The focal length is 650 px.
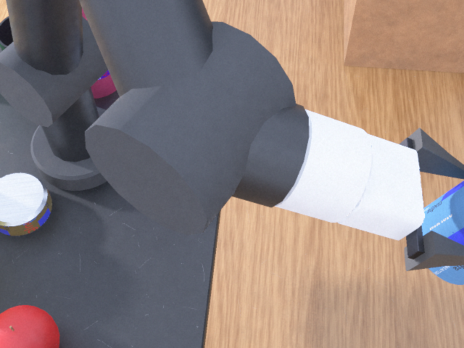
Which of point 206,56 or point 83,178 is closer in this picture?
point 206,56

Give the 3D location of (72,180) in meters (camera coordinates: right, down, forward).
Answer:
(-0.219, 0.009, 0.897)

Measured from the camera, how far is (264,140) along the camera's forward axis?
16.90 inches

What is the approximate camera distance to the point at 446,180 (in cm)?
170.3

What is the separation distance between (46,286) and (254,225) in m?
0.844

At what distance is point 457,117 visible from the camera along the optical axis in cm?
181.7

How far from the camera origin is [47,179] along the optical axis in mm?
917

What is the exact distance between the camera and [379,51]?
1.859m

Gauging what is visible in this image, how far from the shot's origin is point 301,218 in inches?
64.76

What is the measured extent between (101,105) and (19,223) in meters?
0.239

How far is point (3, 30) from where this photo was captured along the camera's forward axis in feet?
3.160

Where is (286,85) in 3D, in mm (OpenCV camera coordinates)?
(37, -60, 441)

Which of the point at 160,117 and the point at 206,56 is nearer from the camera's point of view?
the point at 160,117

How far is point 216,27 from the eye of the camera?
43.8cm

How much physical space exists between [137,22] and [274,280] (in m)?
1.207

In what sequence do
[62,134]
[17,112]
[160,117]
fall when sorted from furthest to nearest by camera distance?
[17,112], [62,134], [160,117]

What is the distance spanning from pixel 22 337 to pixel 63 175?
0.806 feet

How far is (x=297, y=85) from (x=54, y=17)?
1.280m

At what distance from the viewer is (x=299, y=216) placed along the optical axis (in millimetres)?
1648

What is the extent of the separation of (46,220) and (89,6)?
526 millimetres

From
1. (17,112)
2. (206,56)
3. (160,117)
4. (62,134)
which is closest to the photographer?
(160,117)

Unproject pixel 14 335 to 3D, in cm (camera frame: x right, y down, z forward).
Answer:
(-24.2, 18.0, 72.9)
